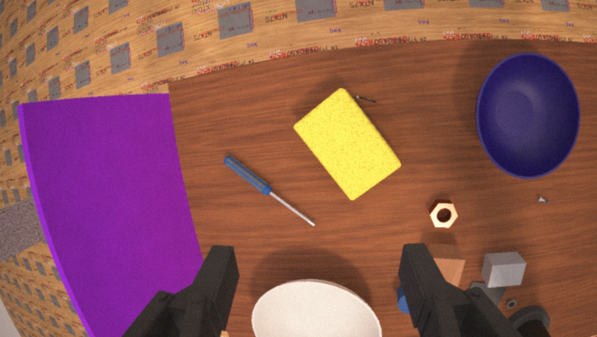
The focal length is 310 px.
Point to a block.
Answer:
(448, 261)

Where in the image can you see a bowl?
(528,115)

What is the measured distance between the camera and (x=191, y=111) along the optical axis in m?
0.42

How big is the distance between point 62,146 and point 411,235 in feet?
1.70

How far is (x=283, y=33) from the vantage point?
967 millimetres

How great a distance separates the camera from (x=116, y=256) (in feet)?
1.49

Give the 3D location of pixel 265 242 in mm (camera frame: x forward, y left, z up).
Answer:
(442, 50, -107)

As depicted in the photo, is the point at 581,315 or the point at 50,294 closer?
the point at 581,315

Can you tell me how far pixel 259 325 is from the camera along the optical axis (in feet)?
1.41

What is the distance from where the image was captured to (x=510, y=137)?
325 mm

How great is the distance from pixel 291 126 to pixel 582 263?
0.51 metres

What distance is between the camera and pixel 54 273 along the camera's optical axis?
167.9 cm

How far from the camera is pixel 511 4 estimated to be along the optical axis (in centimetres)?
75.6

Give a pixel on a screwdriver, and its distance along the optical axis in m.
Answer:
[258, 183], 0.407 m

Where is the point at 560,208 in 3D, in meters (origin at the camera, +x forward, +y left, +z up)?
(0.327, -0.371, -0.058)

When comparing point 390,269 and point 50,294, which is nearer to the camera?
point 390,269

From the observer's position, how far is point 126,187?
0.50m

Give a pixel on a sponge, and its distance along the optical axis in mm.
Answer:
(347, 144), 342 mm

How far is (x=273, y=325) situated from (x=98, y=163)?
38.7 cm

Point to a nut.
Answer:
(445, 219)

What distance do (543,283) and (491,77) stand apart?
338 millimetres
